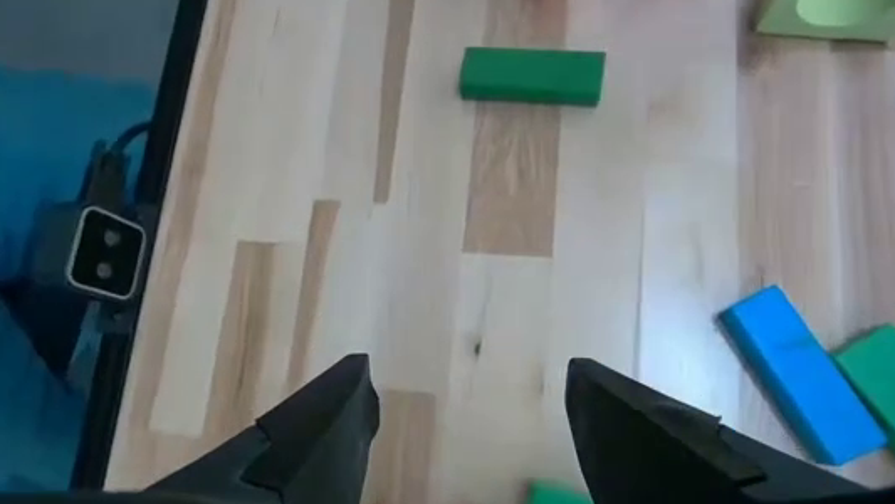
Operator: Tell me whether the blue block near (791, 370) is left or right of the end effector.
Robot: Right.
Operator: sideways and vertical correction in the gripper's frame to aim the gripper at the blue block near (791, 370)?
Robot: 14.7 cm to the right, 5.8 cm down.
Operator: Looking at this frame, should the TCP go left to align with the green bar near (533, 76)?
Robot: No.
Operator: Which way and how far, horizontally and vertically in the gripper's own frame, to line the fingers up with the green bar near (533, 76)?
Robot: 4.8 cm to the right, 5.9 cm up.
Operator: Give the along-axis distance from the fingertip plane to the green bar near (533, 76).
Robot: 20.9 cm.
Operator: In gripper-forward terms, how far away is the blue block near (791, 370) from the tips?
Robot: 10.6 cm.
